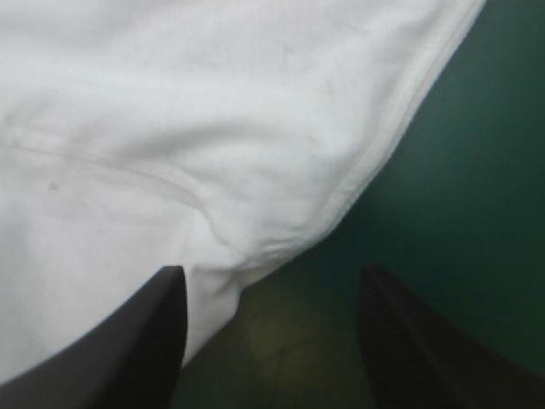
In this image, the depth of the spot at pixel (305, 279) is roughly 15.7 centimeters.
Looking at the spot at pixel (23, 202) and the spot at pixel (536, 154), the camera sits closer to the spot at pixel (536, 154).
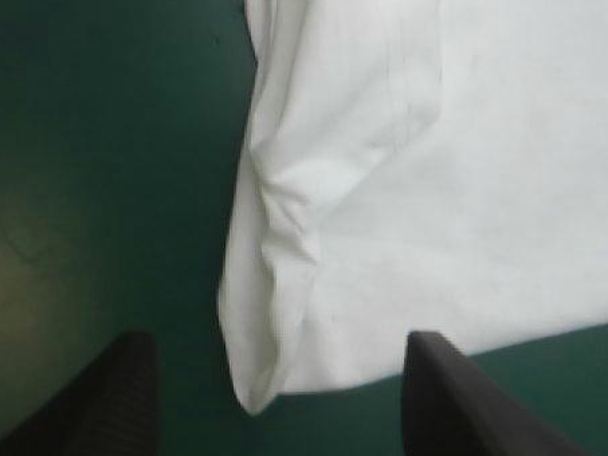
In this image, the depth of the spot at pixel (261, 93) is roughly 20.4 centimeters.
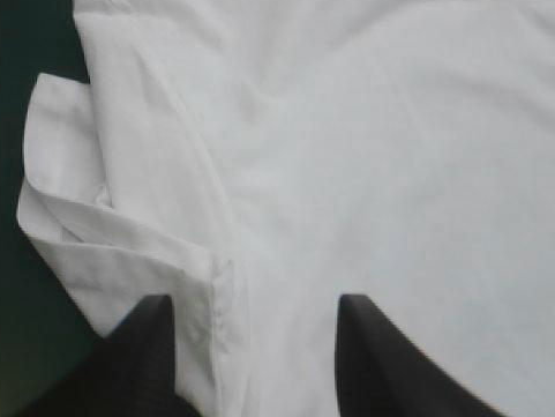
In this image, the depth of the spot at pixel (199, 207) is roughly 27.7 centimeters.
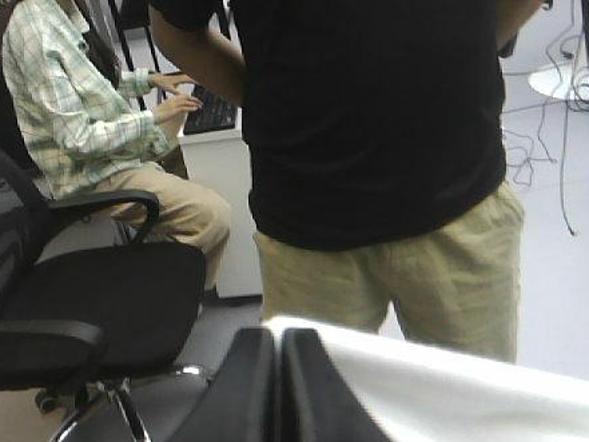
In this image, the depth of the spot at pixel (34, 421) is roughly 203.5 centimeters.
